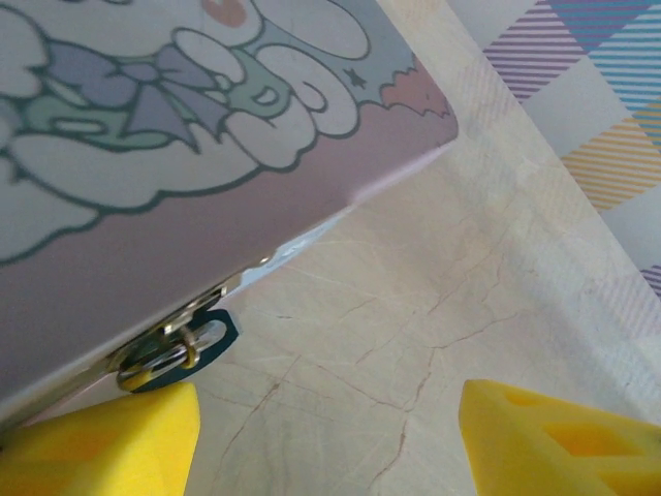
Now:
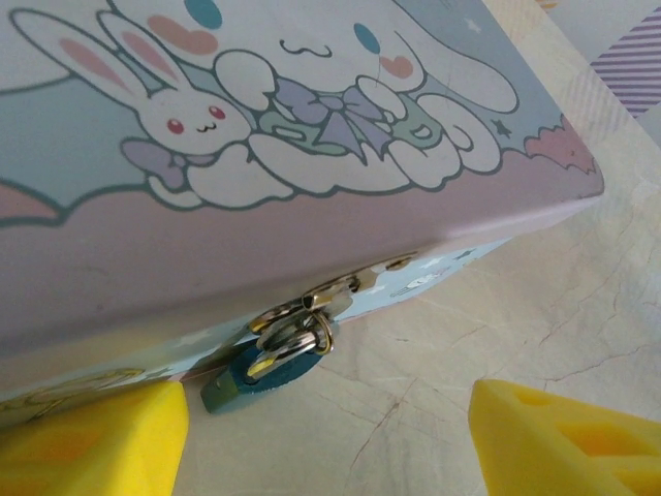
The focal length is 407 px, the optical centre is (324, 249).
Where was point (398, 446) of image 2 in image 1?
[277, 429]
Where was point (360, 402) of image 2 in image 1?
[235, 386]
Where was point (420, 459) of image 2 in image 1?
[302, 439]
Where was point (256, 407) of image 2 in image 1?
hidden
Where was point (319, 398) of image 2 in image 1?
hidden
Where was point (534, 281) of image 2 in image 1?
[424, 253]
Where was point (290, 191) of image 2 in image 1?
moved
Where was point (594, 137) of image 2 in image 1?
[484, 118]
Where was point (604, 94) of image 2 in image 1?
[494, 79]
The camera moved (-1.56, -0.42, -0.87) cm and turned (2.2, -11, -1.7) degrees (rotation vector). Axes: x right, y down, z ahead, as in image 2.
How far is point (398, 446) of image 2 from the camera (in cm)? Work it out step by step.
In image 1: (277, 429)
Lens distortion: small
Without the rotation = (277, 429) rotated by (-2.2, 11, 1.7) degrees = (350, 447)
Shift in x = 350 - 398 = -48 px
Pixels from centre = 350 - 324 = 26 px
Depth = (focal length × move right - pixels from centre × move ahead) / shift = (407 × (-1.56) - 26 × (-0.87)) / (-48) = (-634.92 - (-22.62)) / (-48) = -612.3 / (-48) = 12.8 cm
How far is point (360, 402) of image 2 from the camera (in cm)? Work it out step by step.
In image 1: (235, 386)
Lens distortion: small
Without the rotation = (235, 386) rotated by (-2.2, 11, 1.7) degrees = (310, 399)
Shift in x = 310 - 360 = -50 px
Pixels from centre = 310 - 324 = -14 px
Depth = (focal length × move right - pixels from centre × move ahead) / shift = (407 × (-1.56) - (-14) × (-0.87)) / (-50) = (-634.92 - 12.18) / (-50) = -647.1 / (-50) = 12.9 cm
